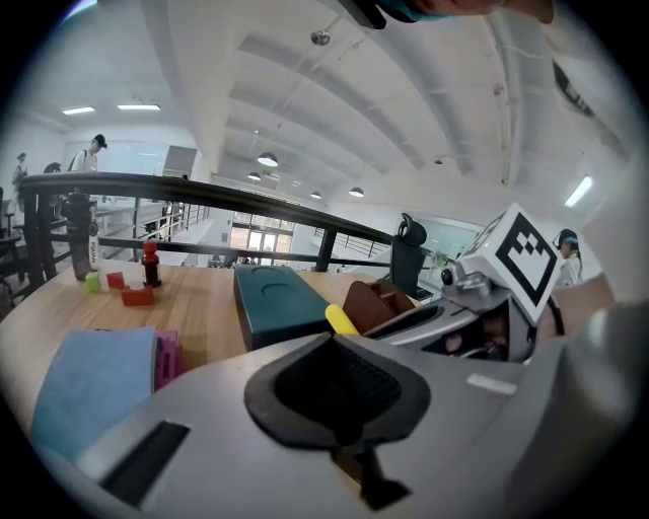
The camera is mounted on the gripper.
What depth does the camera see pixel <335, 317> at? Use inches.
5.9

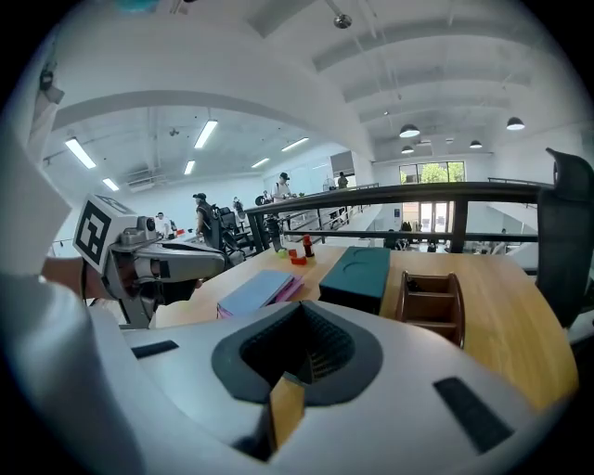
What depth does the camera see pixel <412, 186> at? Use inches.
20.0

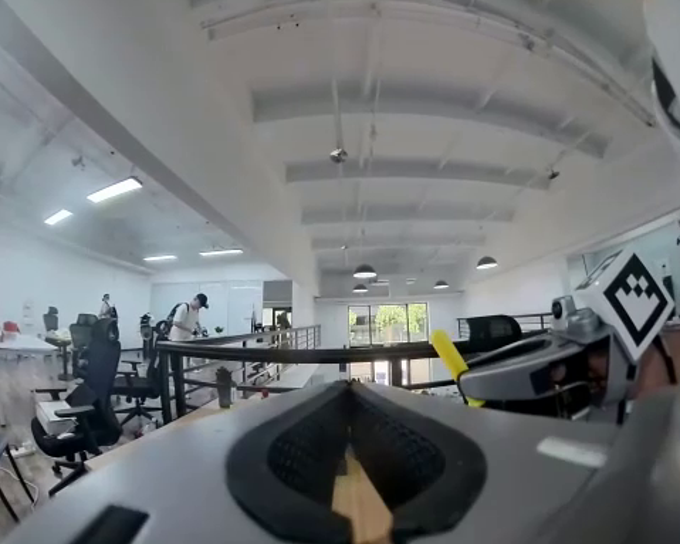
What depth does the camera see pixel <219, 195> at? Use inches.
71.3

